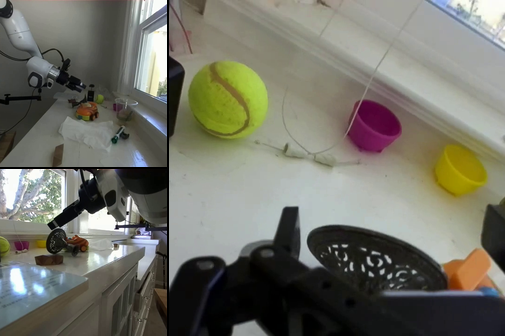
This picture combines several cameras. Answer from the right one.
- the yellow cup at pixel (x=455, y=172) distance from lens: 15.1 in
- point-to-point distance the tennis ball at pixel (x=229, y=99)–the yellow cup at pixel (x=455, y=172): 10.1 in
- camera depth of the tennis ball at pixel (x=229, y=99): 10.4 in
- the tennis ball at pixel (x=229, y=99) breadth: 2.4 in
